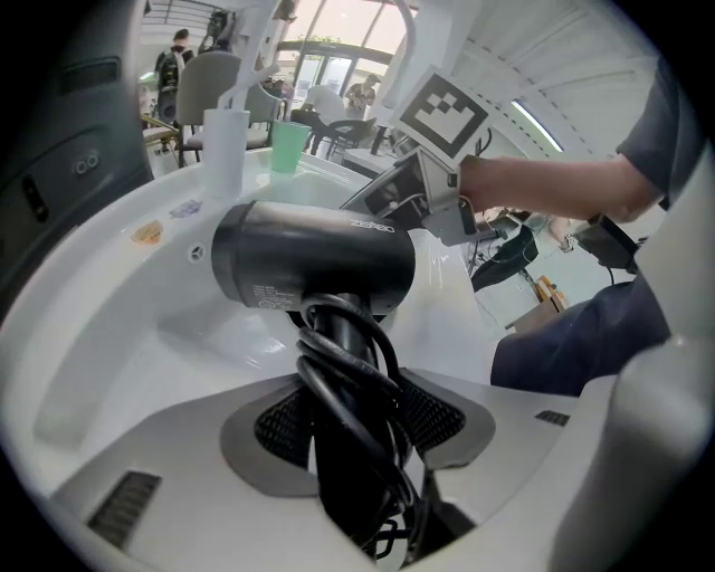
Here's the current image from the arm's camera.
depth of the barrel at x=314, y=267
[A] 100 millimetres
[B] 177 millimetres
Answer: [A] 100 millimetres
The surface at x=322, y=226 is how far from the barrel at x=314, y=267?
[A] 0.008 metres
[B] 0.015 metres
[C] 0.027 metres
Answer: [C] 0.027 metres
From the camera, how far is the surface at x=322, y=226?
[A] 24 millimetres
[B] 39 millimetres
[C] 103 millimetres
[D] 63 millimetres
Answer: [C] 103 millimetres
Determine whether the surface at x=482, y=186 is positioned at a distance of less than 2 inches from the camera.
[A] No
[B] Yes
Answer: [A] No
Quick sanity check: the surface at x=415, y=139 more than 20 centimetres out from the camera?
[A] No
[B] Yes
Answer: [A] No
